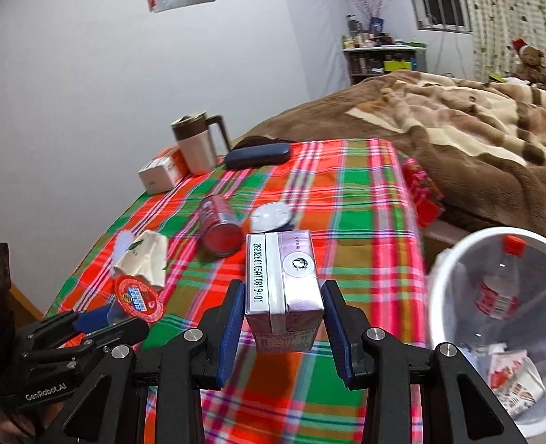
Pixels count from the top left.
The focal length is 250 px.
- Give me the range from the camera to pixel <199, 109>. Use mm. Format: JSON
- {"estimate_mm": 1158}
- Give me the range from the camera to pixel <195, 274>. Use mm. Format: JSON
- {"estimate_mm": 302}
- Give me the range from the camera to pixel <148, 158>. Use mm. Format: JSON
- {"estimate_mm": 1046}
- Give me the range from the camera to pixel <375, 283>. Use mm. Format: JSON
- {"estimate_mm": 224}
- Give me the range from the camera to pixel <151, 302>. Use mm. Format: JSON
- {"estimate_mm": 172}
